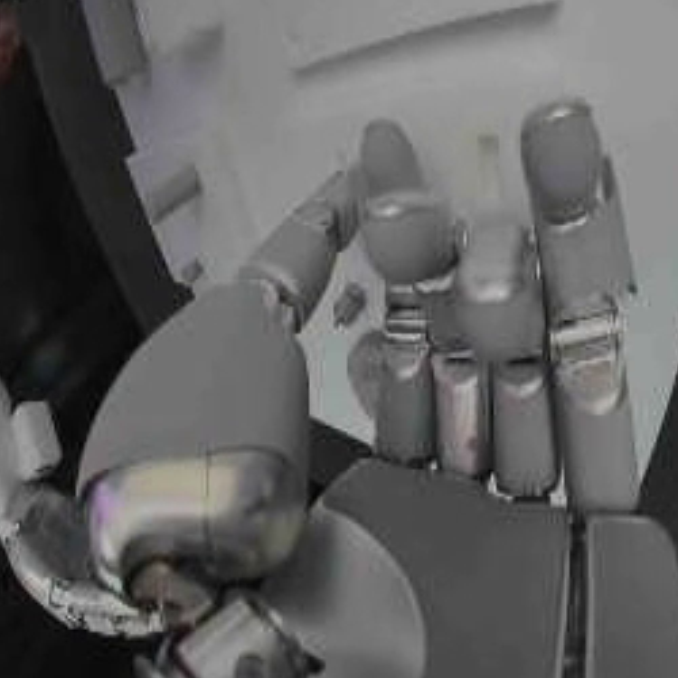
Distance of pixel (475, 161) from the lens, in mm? 114 mm.
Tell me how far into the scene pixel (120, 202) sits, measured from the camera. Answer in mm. Close to 378 mm.
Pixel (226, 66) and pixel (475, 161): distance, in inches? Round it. About 5 in apart.
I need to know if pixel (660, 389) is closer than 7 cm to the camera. No.
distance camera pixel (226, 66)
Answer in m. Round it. Depth: 0.17 m.
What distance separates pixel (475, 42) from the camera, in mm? 98 mm or so.
